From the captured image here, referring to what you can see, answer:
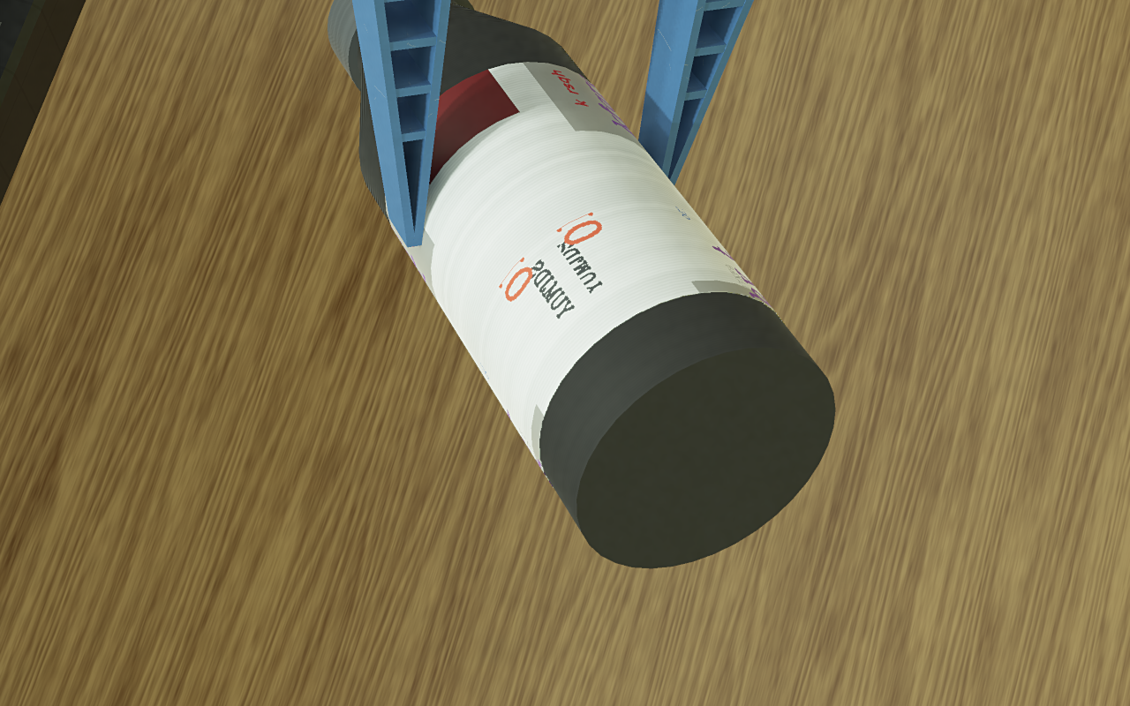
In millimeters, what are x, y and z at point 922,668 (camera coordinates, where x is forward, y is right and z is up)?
(1400, 248, -219)

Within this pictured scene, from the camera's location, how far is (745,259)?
148.5 cm

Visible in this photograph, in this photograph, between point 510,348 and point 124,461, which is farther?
point 124,461

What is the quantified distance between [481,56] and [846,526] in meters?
1.083

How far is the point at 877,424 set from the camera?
145.1 cm

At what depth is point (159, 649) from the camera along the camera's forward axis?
1383 millimetres

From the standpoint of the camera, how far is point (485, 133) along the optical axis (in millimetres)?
367

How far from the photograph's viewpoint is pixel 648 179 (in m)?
0.359

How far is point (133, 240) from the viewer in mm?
1471

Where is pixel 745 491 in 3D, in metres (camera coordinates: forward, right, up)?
(0.346, 0.031, -0.024)

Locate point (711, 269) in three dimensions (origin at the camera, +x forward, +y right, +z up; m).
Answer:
(0.339, 0.025, 0.014)

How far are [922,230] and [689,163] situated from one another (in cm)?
18.0

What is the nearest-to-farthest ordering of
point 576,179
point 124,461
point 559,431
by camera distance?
1. point 559,431
2. point 576,179
3. point 124,461

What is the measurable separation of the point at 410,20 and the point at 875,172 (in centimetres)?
119.5

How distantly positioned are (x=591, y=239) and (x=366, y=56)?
2.02 inches

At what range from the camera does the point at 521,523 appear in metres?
1.419

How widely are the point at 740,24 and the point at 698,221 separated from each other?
1.60 inches

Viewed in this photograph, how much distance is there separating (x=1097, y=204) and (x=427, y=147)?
4.032ft

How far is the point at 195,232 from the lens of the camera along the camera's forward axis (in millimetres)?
1474

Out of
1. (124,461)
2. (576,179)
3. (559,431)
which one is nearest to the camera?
(559,431)

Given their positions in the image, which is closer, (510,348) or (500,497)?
(510,348)

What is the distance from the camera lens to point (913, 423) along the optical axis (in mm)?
1452
